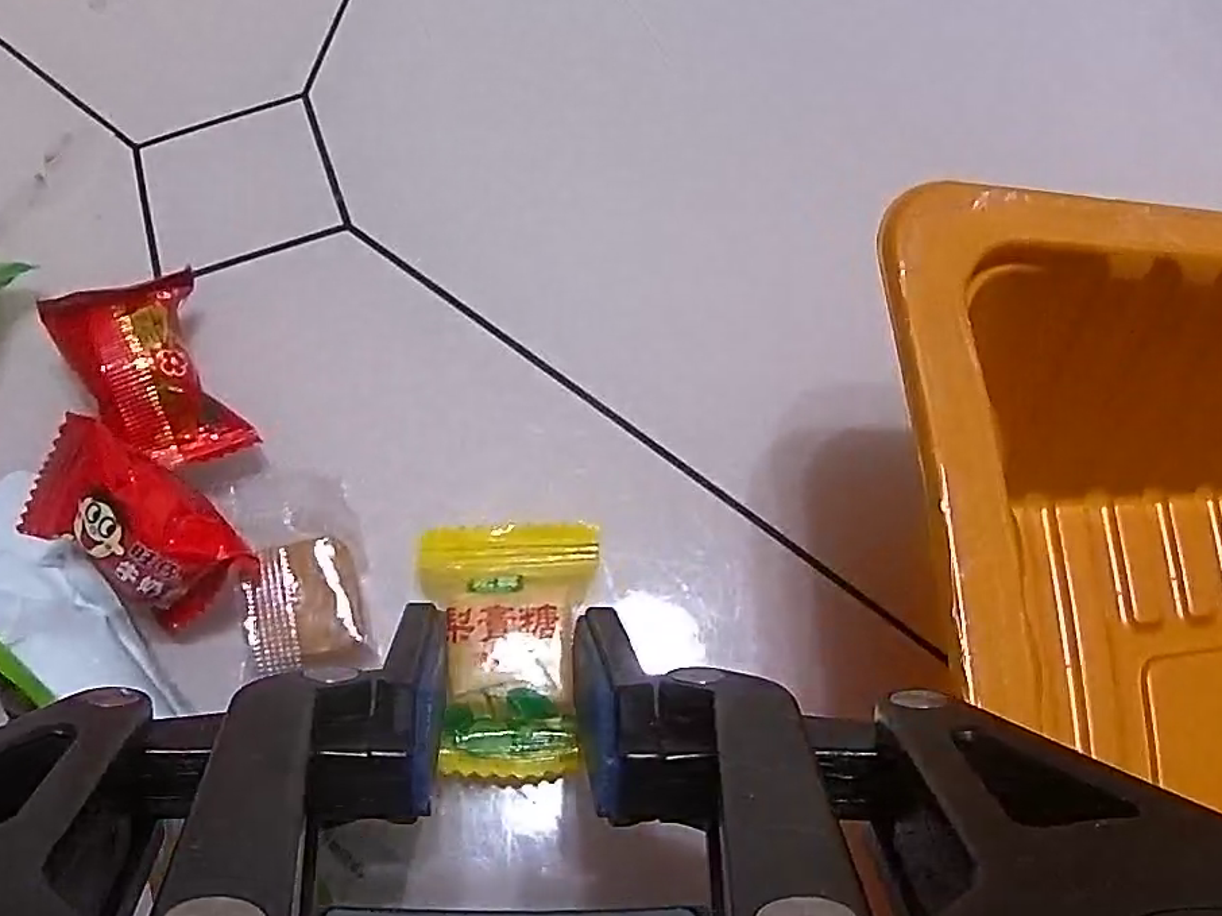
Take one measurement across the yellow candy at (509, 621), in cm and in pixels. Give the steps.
Real span ≈ 4.6 cm
Opposite edges: (507, 524), (514, 782)
Apparent span = √((514 − 507)² + (782 − 524)²) = 258 px
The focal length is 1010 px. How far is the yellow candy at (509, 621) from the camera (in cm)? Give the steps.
Distance = focal length × real span / apparent span = 1010 × 4.6 / 258 = 18.0 cm
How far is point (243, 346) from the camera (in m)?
0.209
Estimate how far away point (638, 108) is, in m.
0.240
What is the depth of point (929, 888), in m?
0.069
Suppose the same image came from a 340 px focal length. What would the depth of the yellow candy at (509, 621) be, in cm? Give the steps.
Distance = focal length × real span / apparent span = 340 × 4.6 / 258 = 6.1 cm
